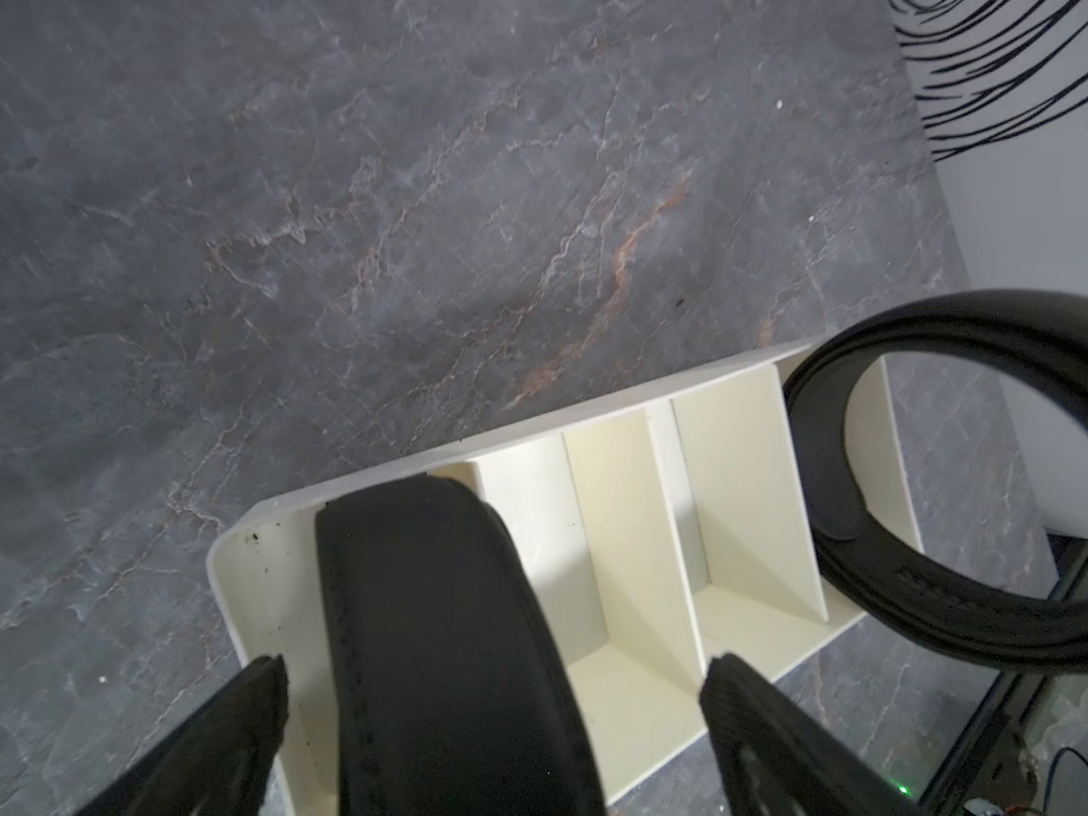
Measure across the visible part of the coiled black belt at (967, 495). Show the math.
Real size ≈ 12.8 cm
Edges: (967, 292), (967, 660)
Size in pixels = 660 - 292 = 368 px
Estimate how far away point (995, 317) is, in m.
0.146
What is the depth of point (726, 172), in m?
0.285
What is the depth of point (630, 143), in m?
0.258
